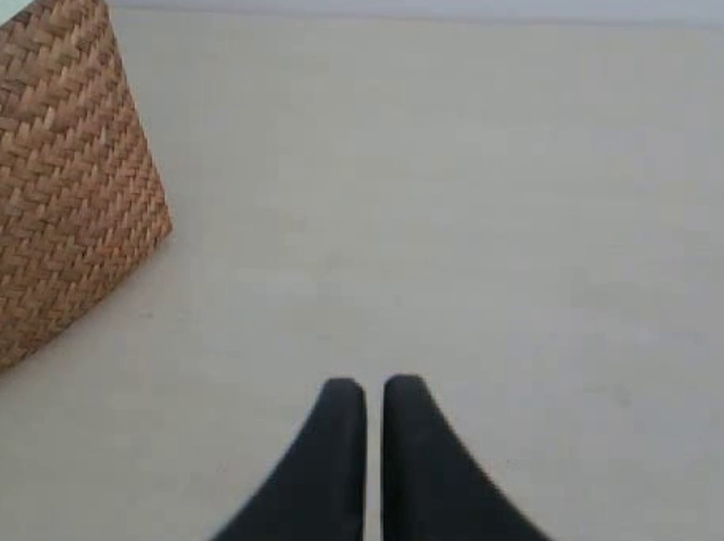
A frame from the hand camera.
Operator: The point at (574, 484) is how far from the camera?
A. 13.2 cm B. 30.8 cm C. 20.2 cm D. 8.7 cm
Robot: B.
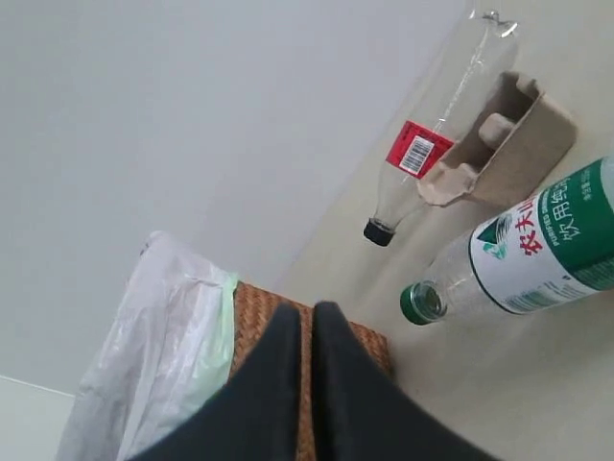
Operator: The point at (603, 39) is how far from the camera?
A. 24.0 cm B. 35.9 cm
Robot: B.
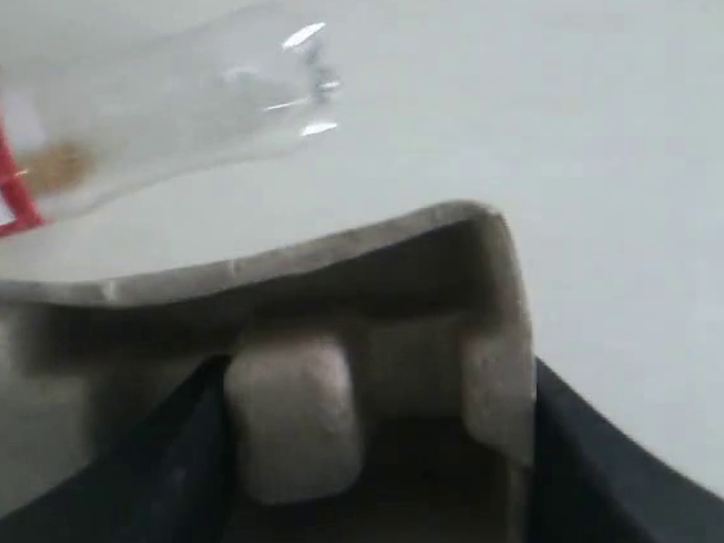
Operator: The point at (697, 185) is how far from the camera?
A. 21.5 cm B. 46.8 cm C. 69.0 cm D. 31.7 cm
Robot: D.
